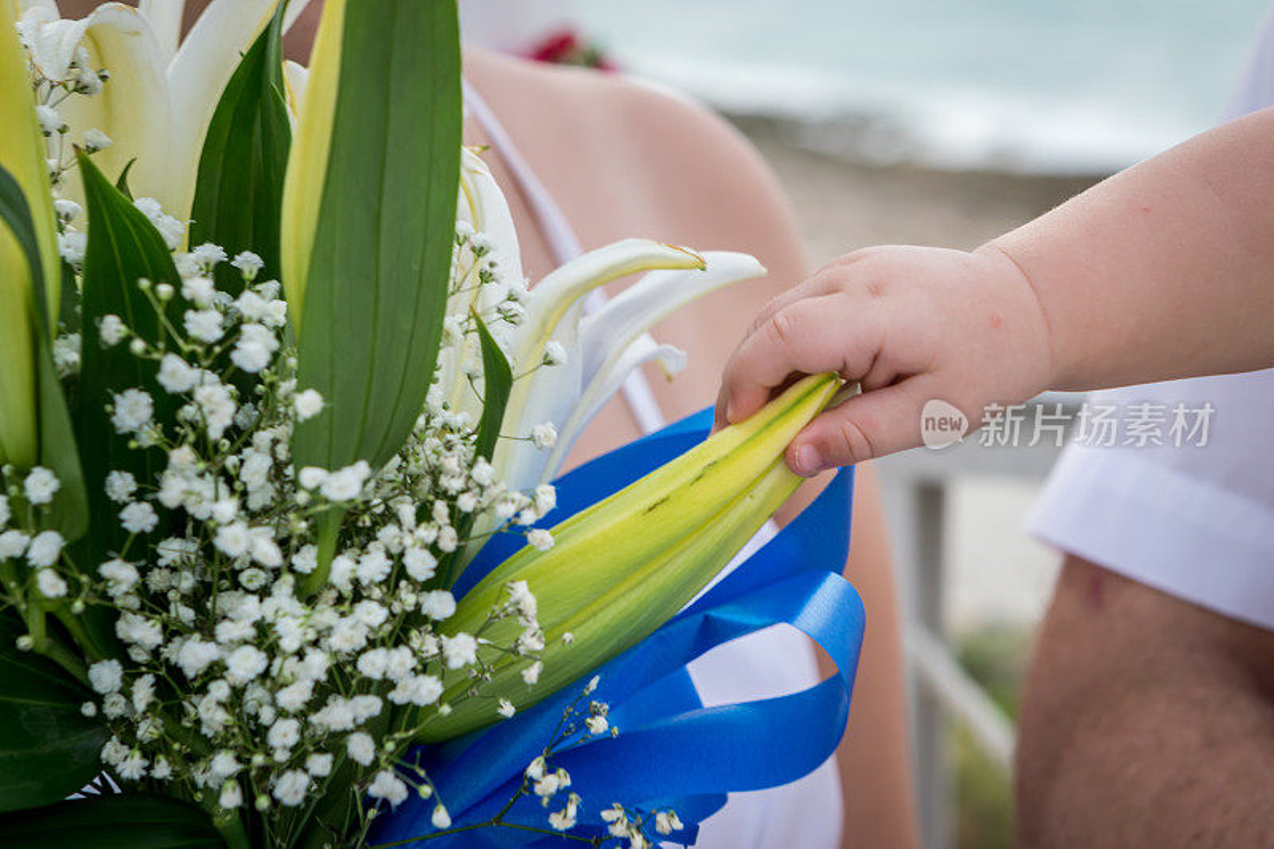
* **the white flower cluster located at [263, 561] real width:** 13.4 centimetres.
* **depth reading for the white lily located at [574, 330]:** 44.9 centimetres.
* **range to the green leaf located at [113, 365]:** 38.4 centimetres.
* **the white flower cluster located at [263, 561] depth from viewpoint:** 35.9 centimetres.
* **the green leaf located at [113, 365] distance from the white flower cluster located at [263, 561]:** 6.8 centimetres.
